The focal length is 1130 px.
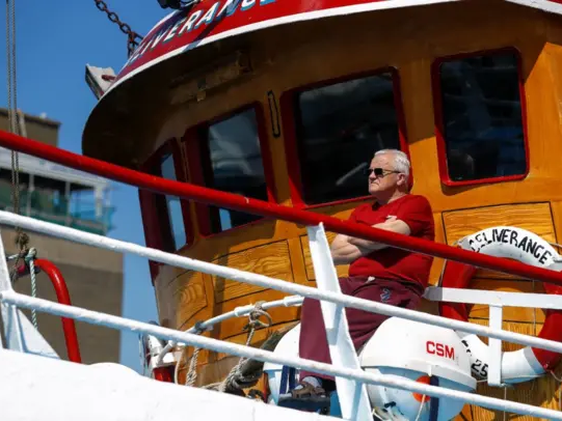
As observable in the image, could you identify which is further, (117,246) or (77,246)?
(77,246)

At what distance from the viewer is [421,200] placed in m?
6.09

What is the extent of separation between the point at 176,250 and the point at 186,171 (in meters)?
0.68

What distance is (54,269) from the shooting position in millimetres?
6506

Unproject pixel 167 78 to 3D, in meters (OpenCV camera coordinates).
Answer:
(-0.82, -0.96, 8.17)

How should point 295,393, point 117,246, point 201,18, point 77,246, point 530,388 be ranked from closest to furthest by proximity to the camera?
1. point 117,246
2. point 295,393
3. point 530,388
4. point 201,18
5. point 77,246

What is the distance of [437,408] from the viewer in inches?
212

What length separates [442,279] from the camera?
6.75 metres

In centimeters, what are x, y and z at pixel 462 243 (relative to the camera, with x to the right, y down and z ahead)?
(109, 20, 674)

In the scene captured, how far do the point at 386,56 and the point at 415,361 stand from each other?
8.32 feet

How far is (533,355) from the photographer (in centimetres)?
632

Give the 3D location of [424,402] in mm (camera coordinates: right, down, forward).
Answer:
(689, 926, 5416)

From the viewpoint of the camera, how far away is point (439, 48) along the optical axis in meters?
7.14

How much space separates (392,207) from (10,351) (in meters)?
2.58

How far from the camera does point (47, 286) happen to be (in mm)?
35974

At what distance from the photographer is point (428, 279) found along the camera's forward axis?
262 inches

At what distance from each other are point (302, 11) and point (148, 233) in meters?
2.73

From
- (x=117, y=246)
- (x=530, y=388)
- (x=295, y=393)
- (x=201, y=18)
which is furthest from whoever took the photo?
(x=201, y=18)

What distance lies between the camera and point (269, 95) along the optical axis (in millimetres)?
7636

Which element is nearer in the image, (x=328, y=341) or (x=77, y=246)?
(x=328, y=341)

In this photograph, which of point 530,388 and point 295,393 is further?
point 530,388

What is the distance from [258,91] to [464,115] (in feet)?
4.80

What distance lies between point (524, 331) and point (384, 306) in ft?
7.13
